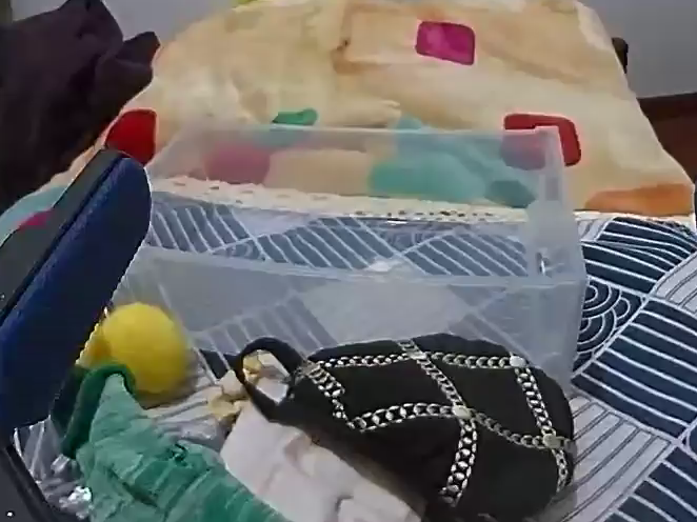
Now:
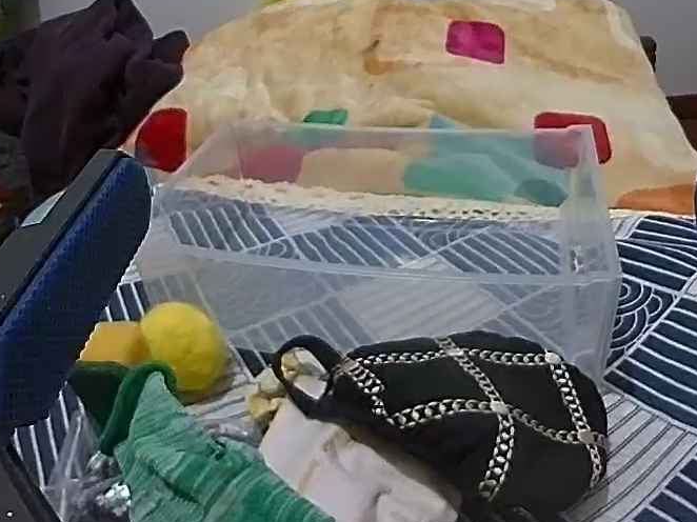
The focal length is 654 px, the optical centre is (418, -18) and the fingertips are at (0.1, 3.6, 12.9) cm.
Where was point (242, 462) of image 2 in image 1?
[202, 466]
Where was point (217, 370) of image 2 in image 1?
[179, 373]
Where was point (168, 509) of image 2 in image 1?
[129, 513]
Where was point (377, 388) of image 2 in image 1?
[337, 392]
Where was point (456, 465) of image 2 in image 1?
[418, 470]
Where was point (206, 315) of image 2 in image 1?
[169, 316]
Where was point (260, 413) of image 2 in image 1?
[223, 416]
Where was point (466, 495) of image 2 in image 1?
[430, 500]
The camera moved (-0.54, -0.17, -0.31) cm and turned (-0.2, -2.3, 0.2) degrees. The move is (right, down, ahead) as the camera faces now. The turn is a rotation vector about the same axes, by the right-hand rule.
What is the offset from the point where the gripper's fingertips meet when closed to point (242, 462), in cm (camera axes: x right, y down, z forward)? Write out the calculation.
Match in image 1: (202, 466)
Lens distortion: too large to triangulate
Depth by eye ~ 17.8 cm
Right of the camera ~ -6.2 cm
Down from the camera ~ 17.0 cm
From the fingertips = (right, down, depth) - fingertips = (-6.2, 17.0, 17.8) - (0.1, 3.6, 12.9) = (-6.3, 13.4, 4.9) cm
Between the fingers? no
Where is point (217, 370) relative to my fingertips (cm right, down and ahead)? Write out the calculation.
Match in image 1: (179, 373)
Lens distortion: too large to triangulate
Depth by eye ~ 27.4 cm
Right of the camera ~ -10.1 cm
Down from the camera ~ 19.5 cm
From the fingertips = (right, down, depth) - fingertips = (-10.1, 19.5, 27.4) - (0.1, 3.6, 12.9) = (-10.2, 15.9, 14.5) cm
Between the fingers? no
